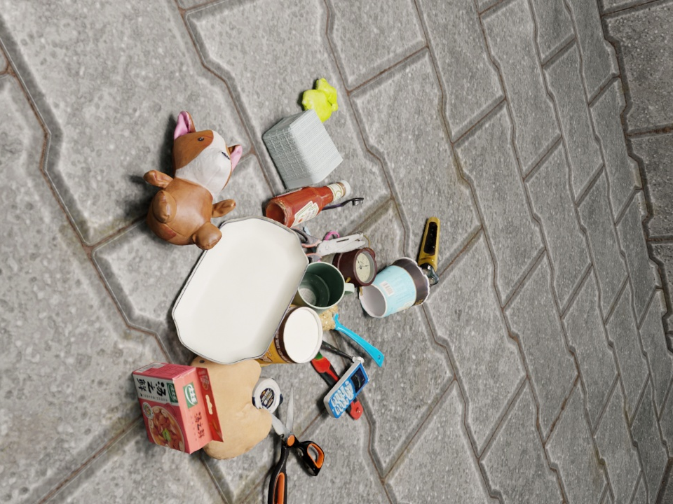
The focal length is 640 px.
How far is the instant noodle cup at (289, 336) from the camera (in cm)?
107.9
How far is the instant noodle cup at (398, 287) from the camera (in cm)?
133.7
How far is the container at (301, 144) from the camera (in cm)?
115.5
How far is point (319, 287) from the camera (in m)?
1.084
